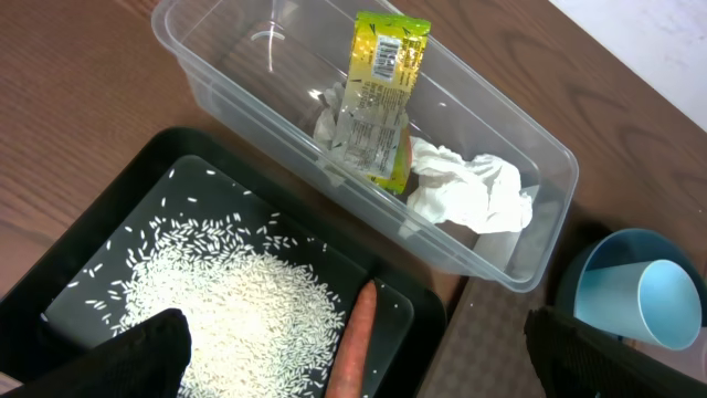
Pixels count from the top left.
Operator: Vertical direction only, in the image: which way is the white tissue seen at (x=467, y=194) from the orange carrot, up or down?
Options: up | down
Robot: up
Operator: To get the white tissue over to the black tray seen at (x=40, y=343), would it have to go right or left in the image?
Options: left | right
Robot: left
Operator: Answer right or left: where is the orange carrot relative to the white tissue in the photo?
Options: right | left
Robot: left
